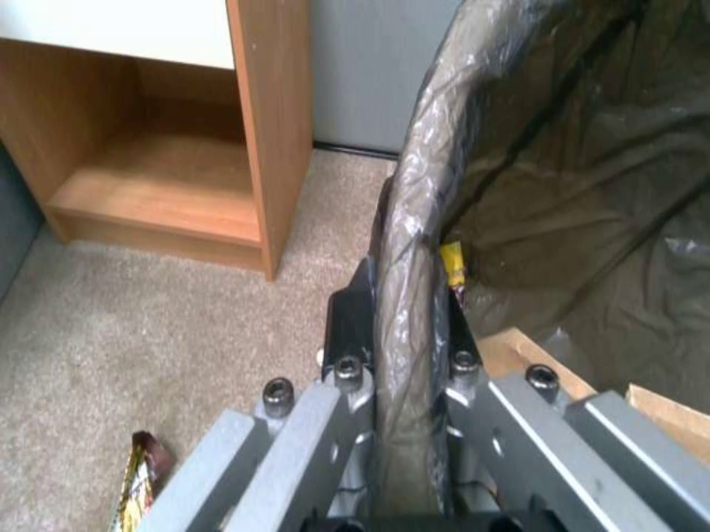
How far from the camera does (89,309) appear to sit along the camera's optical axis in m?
0.580

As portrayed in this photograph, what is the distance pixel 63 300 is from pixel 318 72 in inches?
21.20

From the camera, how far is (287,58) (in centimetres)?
56.3

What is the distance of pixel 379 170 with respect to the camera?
0.818 meters

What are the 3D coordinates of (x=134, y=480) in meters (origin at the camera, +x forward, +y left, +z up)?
(0.439, 0.267, -0.191)

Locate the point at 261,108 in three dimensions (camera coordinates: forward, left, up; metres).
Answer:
(0.484, 0.125, 0.161)

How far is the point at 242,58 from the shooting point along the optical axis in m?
0.411

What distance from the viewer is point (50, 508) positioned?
0.430 metres

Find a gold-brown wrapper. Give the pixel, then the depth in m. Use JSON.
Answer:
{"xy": [141, 480], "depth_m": 0.442}

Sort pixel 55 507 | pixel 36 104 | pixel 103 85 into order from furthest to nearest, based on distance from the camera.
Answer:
pixel 103 85
pixel 36 104
pixel 55 507

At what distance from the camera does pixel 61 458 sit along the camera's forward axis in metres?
0.460

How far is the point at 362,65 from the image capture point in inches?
27.82

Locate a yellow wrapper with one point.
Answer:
(452, 261)

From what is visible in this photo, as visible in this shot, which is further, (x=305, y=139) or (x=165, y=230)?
(x=305, y=139)

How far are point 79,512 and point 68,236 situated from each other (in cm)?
39.3

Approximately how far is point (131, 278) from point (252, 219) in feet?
0.727

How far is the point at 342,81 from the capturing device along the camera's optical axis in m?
0.735

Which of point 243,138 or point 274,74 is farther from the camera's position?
point 243,138

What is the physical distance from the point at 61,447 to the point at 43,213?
387 mm
